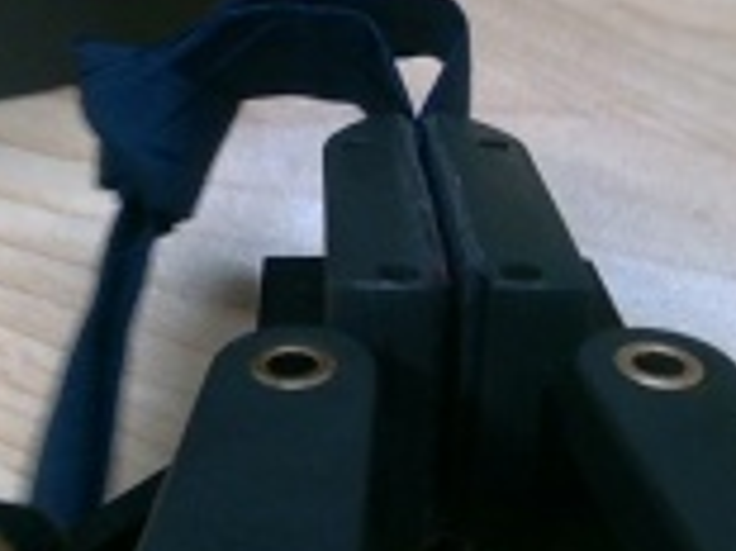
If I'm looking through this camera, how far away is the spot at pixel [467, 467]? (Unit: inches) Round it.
3 in

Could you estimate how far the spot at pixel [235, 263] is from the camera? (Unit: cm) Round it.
15 cm

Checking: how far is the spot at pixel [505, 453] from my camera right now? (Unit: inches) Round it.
3 in

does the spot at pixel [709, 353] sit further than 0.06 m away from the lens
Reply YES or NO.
YES

